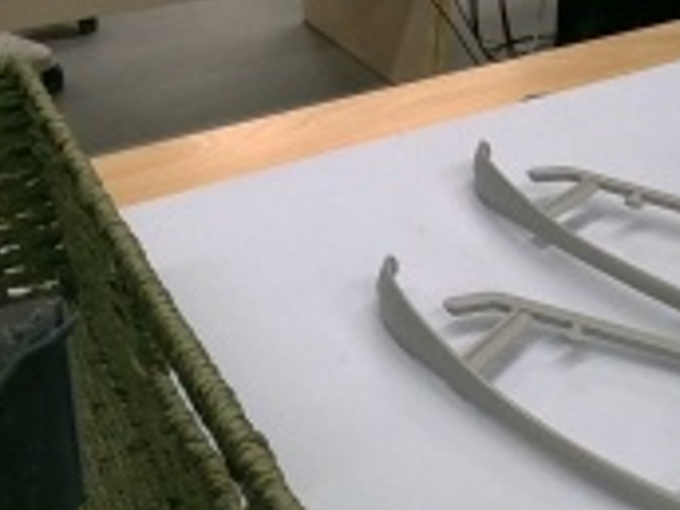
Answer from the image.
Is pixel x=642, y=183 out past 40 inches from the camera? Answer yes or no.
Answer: No.
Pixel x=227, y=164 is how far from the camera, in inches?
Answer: Close to 21.3 inches.
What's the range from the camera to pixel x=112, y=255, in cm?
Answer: 24.7 centimetres, roughly.
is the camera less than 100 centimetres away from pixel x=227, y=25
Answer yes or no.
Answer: No.
